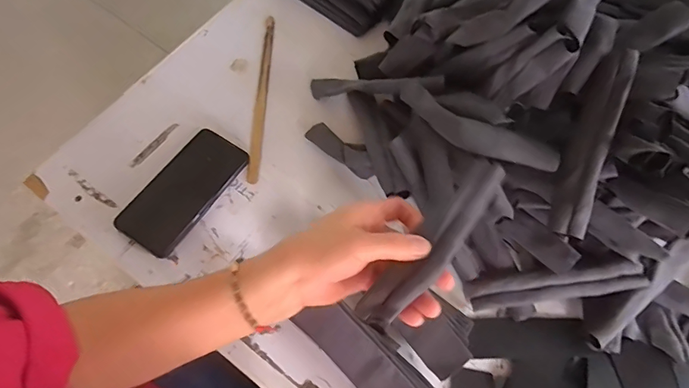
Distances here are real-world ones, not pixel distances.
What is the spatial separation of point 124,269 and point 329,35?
1.412 ft

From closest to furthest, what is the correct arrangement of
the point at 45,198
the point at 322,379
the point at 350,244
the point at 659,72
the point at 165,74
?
the point at 350,244 < the point at 659,72 < the point at 322,379 < the point at 45,198 < the point at 165,74

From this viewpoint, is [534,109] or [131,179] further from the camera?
[131,179]

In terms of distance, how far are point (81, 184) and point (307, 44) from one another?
0.36m

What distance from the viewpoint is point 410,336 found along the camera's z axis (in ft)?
1.47

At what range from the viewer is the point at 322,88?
572 mm

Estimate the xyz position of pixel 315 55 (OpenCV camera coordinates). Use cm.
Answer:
(-4.3, -20.7, 62.0)

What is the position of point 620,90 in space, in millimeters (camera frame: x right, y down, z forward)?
(264, -99, 396)

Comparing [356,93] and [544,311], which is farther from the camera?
[356,93]

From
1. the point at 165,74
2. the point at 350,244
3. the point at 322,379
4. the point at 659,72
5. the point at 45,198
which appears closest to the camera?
the point at 350,244

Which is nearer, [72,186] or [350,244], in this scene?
[350,244]

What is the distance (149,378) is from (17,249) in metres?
1.26

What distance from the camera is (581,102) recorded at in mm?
418

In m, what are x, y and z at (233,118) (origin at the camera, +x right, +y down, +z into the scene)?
(-0.160, -0.109, 0.598)

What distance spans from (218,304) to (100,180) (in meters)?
0.32

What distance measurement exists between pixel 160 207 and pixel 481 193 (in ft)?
1.22

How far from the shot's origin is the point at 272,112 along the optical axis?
56.7 cm

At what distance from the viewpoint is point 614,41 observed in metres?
0.43

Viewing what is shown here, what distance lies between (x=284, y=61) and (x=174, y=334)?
0.42 m

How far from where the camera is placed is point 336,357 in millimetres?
422

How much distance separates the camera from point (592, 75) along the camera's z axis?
415mm

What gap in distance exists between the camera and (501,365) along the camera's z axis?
46.6 centimetres

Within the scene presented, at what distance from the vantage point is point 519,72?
43.9cm
